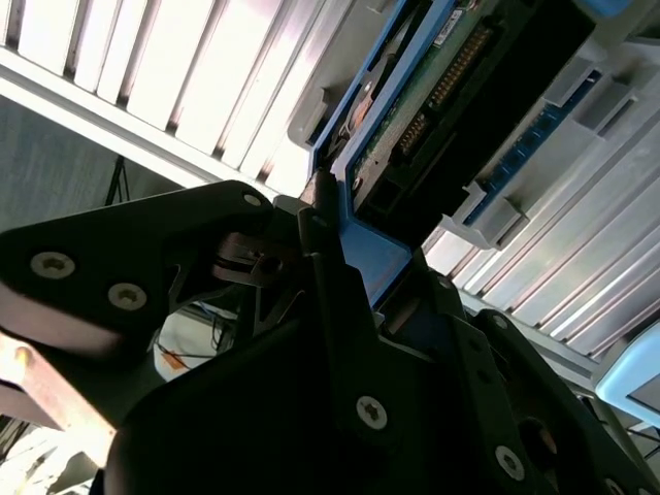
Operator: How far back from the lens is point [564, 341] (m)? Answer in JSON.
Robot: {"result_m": 0.434}
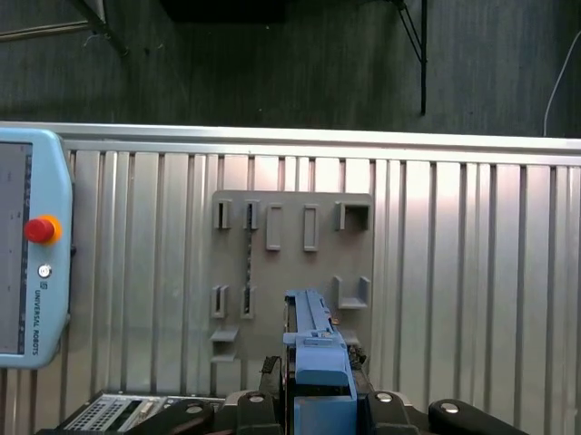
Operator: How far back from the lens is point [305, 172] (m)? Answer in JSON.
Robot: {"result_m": 0.469}
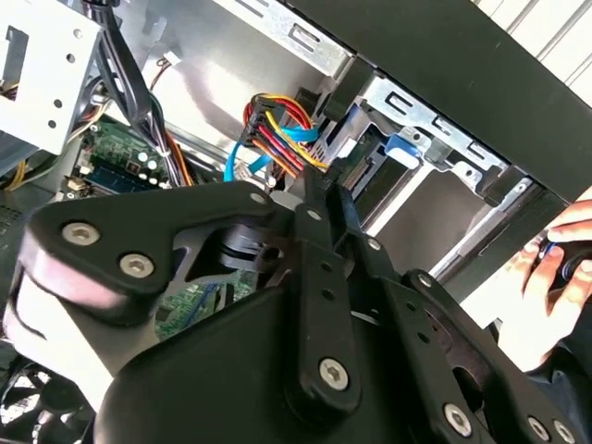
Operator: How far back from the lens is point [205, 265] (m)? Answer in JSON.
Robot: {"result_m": 0.108}
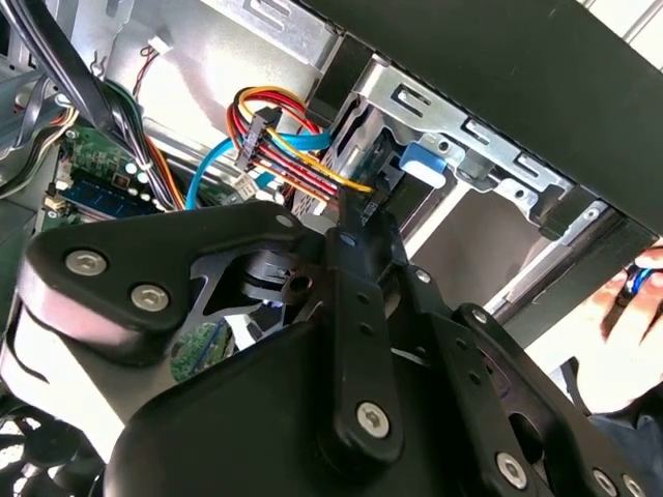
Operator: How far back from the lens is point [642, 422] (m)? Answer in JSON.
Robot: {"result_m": 0.532}
